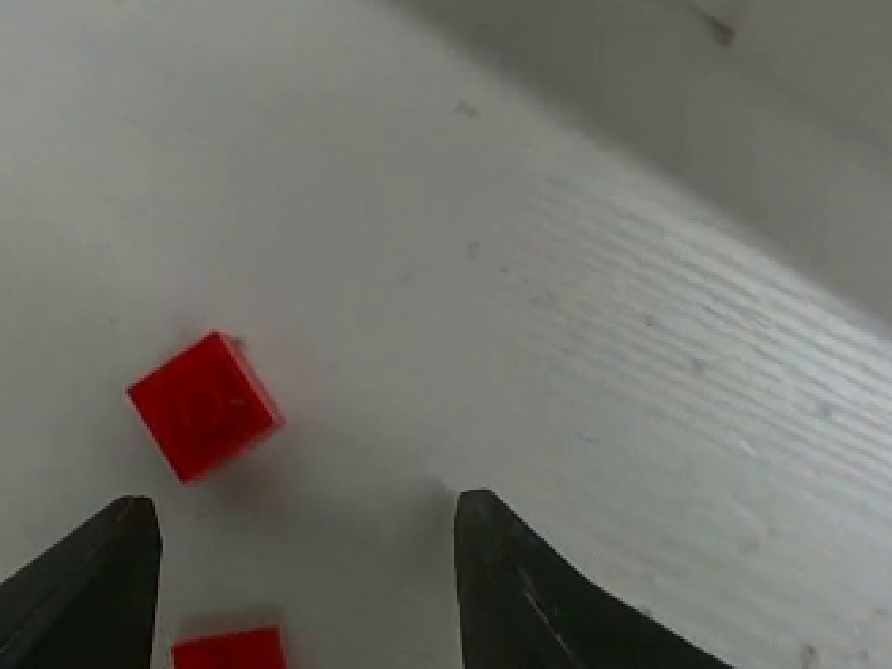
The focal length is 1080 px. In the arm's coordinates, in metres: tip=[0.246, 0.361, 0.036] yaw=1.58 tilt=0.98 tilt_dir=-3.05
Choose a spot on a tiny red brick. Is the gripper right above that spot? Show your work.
Tiny red brick: pixel (208, 409)
Going straight down, the gripper lands at: (318, 514)
Error right in the picture ~ -0.015 m
Error up in the picture ~ 0.015 m
Picture right, in the arm's axes = (cos(yaw), sin(yaw)) = (cos(1.58), sin(1.58)) = (-0.009, 1.000)
Picture up, in the arm's axes = (-sin(yaw), cos(yaw)) = (-1.000, -0.009)
Move = error right * picture right + error up * picture up = -0.015 * (-0.009, 1.000) + 0.015 * (-1.000, -0.009) = (-0.015, -0.015) m
Goal = tip + move = (0.246, 0.361) + (-0.015, -0.015) = (0.231, 0.346) m
Length of the move = sqrt((-0.015)**2 + (-0.015)**2) = 0.021 m
Lined up (within 0.02 m)? 0.021 >= 0.02, so no
